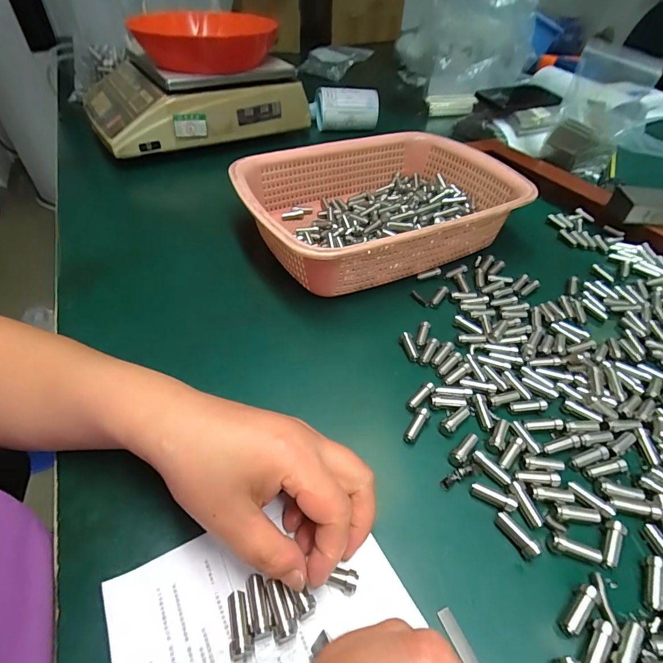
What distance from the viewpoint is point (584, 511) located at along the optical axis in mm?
237

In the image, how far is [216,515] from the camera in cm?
18.6

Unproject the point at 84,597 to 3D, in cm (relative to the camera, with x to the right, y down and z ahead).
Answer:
(-13.0, 14.0, 20.3)

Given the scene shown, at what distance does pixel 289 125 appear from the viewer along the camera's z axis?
2.157 feet

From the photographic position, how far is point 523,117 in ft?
2.242

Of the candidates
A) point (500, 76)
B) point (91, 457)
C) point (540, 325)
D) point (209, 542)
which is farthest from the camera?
point (500, 76)

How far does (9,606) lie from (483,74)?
1.011 metres

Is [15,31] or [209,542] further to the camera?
[15,31]

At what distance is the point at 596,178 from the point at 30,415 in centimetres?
75.9

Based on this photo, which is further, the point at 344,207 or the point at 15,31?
the point at 15,31

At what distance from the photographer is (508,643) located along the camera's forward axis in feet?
0.657

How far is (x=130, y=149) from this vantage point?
565 millimetres

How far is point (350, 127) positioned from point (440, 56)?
232 millimetres

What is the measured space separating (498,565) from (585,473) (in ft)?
0.296

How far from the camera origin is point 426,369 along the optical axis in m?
0.322

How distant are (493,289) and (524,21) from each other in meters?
0.647

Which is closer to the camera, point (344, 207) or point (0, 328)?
point (0, 328)

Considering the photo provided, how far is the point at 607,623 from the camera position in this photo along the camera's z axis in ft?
0.643

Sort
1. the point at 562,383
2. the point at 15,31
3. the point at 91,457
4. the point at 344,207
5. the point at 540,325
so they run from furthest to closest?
1. the point at 15,31
2. the point at 344,207
3. the point at 540,325
4. the point at 562,383
5. the point at 91,457

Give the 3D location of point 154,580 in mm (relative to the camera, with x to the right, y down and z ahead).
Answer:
(-95, 134, 208)

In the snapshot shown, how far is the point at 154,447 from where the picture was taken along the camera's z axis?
0.194m

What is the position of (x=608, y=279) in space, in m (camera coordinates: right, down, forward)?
(0.298, -0.056, 0.416)

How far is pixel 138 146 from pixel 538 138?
0.648 metres
